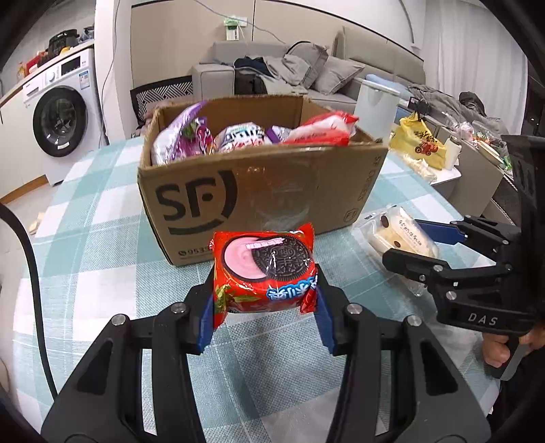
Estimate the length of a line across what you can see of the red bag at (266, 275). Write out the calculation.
Actual size ~ 5.0 cm
Opposite edges: (214, 280), (316, 271)
Size in pixels = sqrt((316 - 214)**2 + (280 - 271)**2) = 102 px
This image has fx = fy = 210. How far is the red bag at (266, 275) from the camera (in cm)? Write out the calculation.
Depth = focal length * actual size / size in pixels = 210 * 5.0 / 102 = 10.3 cm
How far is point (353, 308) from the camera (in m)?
0.074
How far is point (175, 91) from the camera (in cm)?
196.0
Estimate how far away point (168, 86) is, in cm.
188.3
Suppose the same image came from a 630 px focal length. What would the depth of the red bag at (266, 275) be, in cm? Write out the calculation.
Depth = focal length * actual size / size in pixels = 630 * 5.0 / 102 = 30.9 cm
